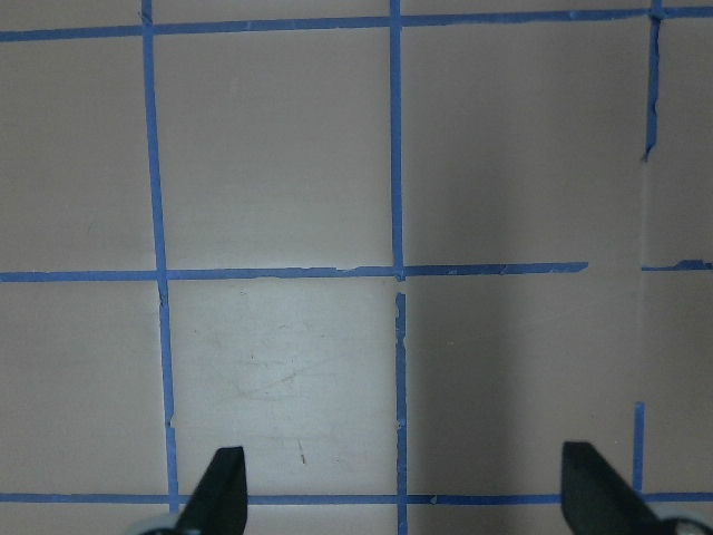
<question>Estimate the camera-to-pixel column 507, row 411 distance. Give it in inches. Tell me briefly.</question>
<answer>Looks like 20.7 inches.</answer>
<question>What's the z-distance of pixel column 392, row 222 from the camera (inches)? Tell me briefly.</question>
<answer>The camera is 20.1 inches from pixel column 392, row 222.</answer>
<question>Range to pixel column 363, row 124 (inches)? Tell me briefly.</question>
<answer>Roughly 19.7 inches from the viewpoint.</answer>
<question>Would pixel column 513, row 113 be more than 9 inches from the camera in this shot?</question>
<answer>Yes.</answer>
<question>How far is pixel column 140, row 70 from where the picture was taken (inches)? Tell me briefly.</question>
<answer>That's 19.8 inches.</answer>
